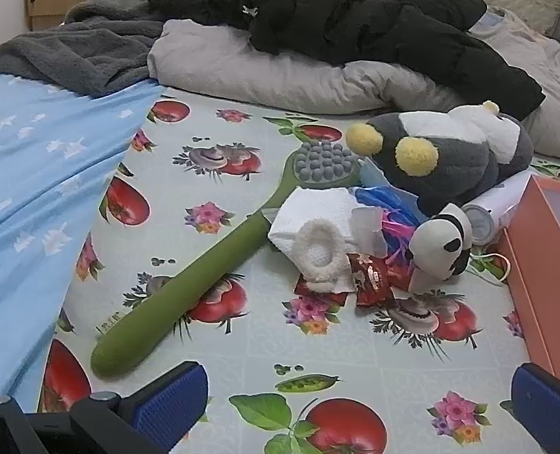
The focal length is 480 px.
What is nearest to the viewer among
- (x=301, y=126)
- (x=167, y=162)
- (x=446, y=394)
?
(x=446, y=394)

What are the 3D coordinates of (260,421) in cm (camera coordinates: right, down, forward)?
(-2.0, 15.9, 37.6)

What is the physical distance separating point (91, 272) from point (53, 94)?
51.0cm

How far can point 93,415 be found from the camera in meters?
0.09

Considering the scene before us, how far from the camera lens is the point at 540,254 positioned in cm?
47.9

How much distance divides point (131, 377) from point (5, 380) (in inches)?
4.67

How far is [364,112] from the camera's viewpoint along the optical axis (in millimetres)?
869

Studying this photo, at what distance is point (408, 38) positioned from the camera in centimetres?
79.6

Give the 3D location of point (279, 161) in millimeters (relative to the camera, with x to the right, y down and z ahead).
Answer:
(-2, -94, 699)

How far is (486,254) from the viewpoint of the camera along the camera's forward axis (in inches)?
22.75

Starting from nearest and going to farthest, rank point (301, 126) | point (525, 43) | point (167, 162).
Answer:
point (167, 162) < point (301, 126) < point (525, 43)

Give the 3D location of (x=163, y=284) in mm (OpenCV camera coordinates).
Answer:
(-122, 58, 490)

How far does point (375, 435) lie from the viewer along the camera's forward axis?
0.38m

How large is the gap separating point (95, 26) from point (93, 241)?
73.1 cm

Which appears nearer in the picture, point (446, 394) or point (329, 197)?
point (446, 394)

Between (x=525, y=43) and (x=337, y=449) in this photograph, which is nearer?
(x=337, y=449)

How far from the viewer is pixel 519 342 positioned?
0.47 metres

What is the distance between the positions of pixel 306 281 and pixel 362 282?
0.06 meters

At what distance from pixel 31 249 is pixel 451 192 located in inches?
20.88

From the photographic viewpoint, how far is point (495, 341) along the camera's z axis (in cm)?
47.1

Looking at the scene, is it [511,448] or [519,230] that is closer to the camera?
[511,448]

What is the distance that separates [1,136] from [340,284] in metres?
0.57

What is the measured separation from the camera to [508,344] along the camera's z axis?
469 millimetres
